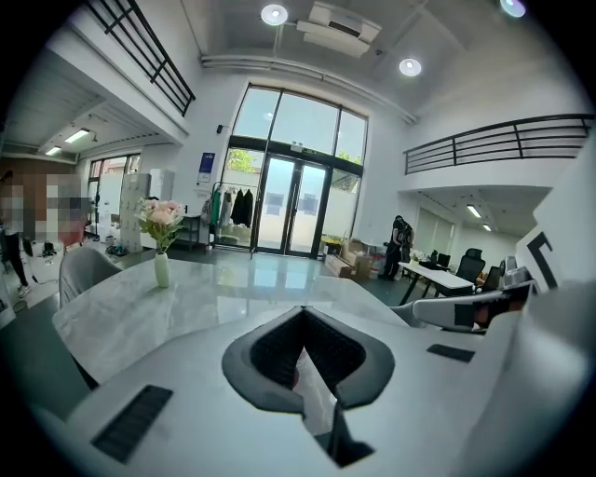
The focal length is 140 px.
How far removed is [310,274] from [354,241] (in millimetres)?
1347

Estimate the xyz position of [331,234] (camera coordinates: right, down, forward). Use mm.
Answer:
(803, -112, 3648)

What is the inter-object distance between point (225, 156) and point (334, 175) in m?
2.694

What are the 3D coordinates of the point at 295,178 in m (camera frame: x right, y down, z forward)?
(-0.137, -1.446, 3.228)

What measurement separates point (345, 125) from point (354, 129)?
0.279m

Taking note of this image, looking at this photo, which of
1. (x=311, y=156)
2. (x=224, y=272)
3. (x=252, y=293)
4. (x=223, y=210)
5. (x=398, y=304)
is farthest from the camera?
(x=311, y=156)

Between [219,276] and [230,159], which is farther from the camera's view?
[230,159]

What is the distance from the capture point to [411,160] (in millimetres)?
3196

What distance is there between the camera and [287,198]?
10.728 ft

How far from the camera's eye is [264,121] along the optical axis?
110.15 inches

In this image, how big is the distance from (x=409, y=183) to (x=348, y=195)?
1.813 m

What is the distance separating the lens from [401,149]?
3342 millimetres

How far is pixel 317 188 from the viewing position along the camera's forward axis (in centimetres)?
338.9

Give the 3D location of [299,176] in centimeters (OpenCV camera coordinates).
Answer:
(-4.8, -149.9, 323.9)

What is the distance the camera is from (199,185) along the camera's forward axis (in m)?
2.514

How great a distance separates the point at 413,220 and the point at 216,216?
551.0 cm

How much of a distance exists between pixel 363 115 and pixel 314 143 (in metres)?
1.990

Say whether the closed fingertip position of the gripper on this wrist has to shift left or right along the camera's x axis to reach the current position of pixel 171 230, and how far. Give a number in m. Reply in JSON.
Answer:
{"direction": "left", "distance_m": 0.467}

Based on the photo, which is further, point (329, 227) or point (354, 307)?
point (329, 227)

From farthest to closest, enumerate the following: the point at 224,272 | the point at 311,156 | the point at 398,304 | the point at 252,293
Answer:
1. the point at 311,156
2. the point at 398,304
3. the point at 224,272
4. the point at 252,293

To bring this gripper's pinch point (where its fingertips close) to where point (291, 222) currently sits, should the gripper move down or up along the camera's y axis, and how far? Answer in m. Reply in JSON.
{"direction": "up", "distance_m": 0.449}

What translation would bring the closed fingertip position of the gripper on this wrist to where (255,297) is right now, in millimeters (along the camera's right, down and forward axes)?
(-176, 164, 372)

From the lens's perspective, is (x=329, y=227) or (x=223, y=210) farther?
(x=329, y=227)

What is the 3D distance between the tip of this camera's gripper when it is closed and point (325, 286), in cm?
60.5

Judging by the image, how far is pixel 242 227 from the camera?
3185 mm

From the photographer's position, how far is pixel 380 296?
210.3 centimetres

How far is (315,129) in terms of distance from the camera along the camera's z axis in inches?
121.82
